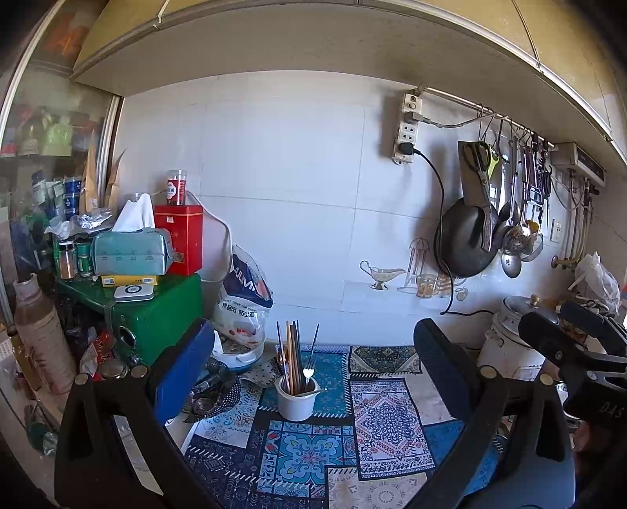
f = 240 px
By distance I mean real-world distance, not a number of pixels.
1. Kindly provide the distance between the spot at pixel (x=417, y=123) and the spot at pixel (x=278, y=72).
40.7 cm.
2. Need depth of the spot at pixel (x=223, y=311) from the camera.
58.4 cm.
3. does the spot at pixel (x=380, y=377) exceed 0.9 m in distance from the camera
No.
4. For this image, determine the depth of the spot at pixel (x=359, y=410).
49.7 cm.
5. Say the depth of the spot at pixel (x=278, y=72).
53.5 cm.
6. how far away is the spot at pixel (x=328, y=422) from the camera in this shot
45.7 cm.
